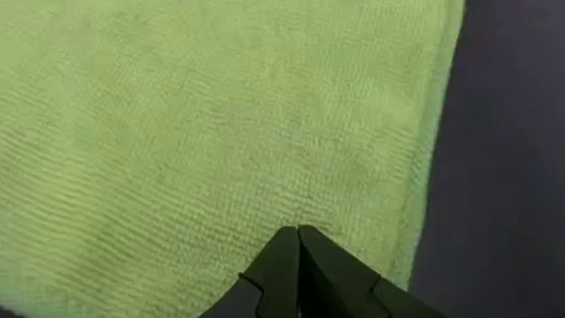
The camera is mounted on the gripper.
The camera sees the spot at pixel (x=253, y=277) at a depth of 0.073 m.
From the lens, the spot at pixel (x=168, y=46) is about 0.142 m away.
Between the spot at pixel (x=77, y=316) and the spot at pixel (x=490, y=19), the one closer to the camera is the spot at pixel (x=77, y=316).
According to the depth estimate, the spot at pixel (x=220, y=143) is 0.130 m from the camera.
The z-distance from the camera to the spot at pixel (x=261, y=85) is 0.138 m.
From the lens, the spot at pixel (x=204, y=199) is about 0.122 m away.
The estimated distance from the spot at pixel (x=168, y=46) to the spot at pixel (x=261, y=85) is 0.036 m.
